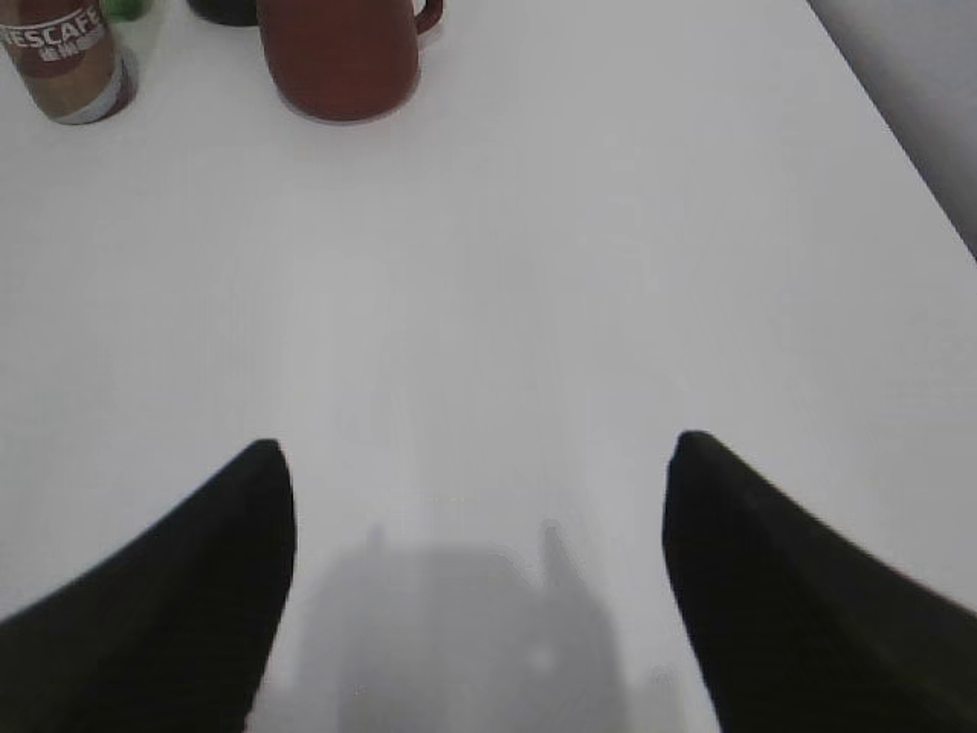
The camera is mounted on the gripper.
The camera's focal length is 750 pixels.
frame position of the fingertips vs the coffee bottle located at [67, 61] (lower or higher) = lower
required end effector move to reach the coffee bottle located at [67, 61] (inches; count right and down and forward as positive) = [-7.0, -1.8, 10.2]
